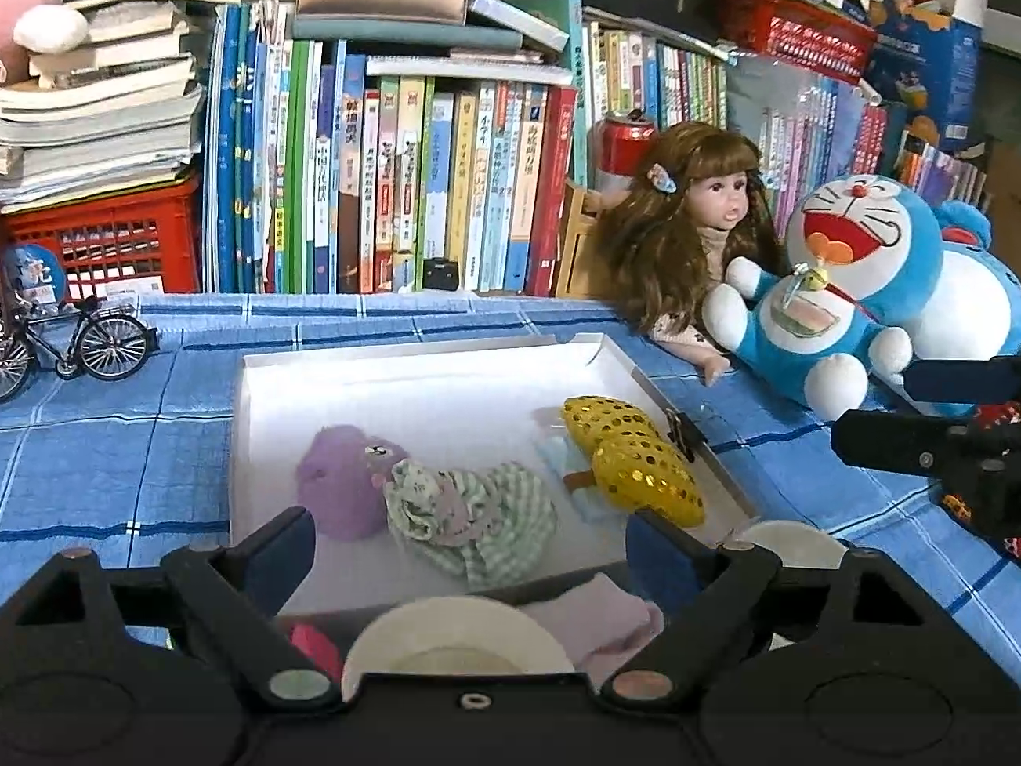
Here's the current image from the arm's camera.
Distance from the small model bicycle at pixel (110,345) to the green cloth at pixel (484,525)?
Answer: 35.9 centimeters.
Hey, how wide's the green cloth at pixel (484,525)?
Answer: 5.9 centimeters.
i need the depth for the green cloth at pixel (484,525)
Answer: 29.4 centimeters.
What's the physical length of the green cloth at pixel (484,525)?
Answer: 8.5 centimeters.
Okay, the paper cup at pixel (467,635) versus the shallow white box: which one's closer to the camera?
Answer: The paper cup.
